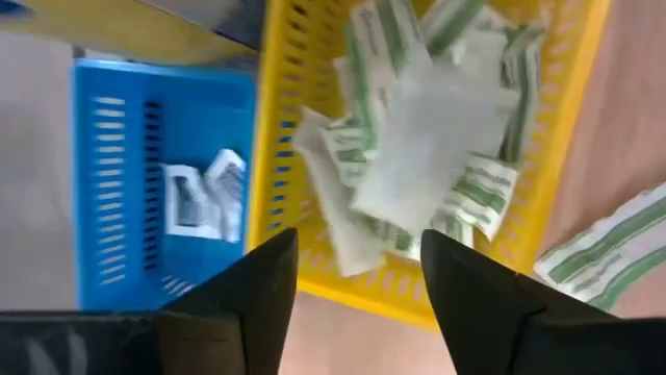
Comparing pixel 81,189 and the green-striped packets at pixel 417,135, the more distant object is pixel 81,189.
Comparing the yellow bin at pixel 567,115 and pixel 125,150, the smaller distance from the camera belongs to the yellow bin at pixel 567,115.
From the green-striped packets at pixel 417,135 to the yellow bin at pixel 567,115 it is 47mm.
